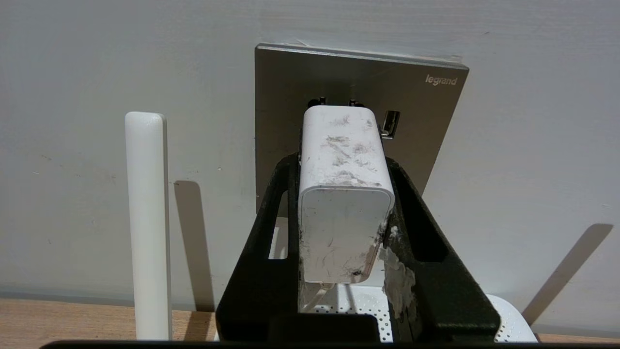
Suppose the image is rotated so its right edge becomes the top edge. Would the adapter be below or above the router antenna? above
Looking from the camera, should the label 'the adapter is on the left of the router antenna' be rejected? yes
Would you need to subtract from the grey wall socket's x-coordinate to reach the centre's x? yes
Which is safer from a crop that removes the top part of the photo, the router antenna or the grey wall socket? the router antenna
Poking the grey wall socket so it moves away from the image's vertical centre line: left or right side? left
